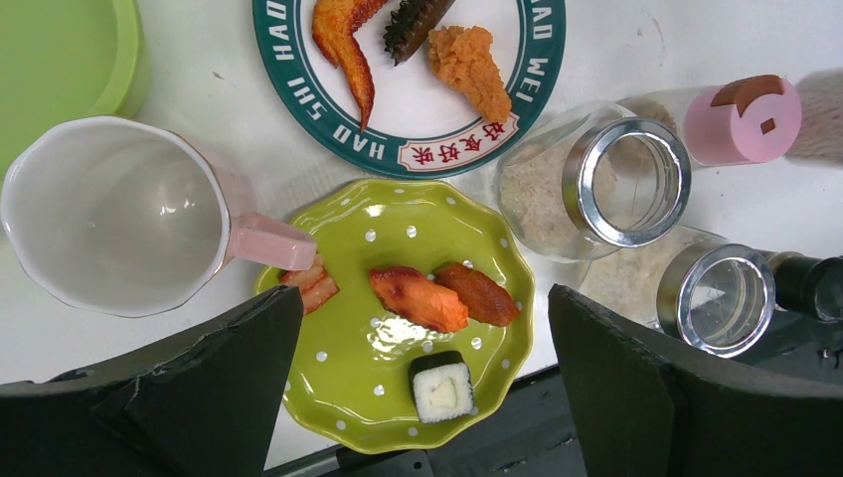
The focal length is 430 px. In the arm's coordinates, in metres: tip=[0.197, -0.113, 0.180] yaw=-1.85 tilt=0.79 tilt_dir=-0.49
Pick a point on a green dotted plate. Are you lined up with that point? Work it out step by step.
Green dotted plate: at (391, 223)
Going straight down, the gripper lands at: (380, 244)
Gap right in the image: about 0.008 m
Gap up in the image: about 0.016 m
Image right, in the arm's axes = (cos(yaw), sin(yaw)) = (cos(-1.85), sin(-1.85)) = (-0.276, -0.961)
Image up, in the arm's axes = (-sin(yaw), cos(yaw)) = (0.961, -0.276)
Move = gap right * image right + gap up * image up = 0.008 * (-0.276, -0.961) + 0.016 * (0.961, -0.276) = (0.013, -0.012) m
Goal = tip + move = (0.197, -0.113) + (0.013, -0.012) = (0.210, -0.125) m
Distance to move = sqrt(0.013^2 + (-0.012)^2) = 0.018 m
Lined up (within 0.02 m)? 0.018 < 0.02, so yes
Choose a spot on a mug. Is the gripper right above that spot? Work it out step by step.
Mug: at (130, 218)
Going straight down, the gripper lands at: (380, 244)
Gap right in the image: about -0.143 m
Gap up in the image: about 0.023 m
Image right, in the arm's axes = (cos(yaw), sin(yaw)) = (cos(-1.85), sin(-1.85)) = (-0.276, -0.961)
Image up, in the arm's axes = (-sin(yaw), cos(yaw)) = (0.961, -0.276)
Move = gap right * image right + gap up * image up = -0.143 * (-0.276, -0.961) + 0.023 * (0.961, -0.276) = (0.062, 0.131) m
Goal = tip + move = (0.197, -0.113) + (0.062, 0.131) = (0.259, 0.018) m
Distance to move = sqrt(0.062^2 + 0.131^2) = 0.145 m
Lined up (within 0.02 m)? 0.145 >= 0.02, so no
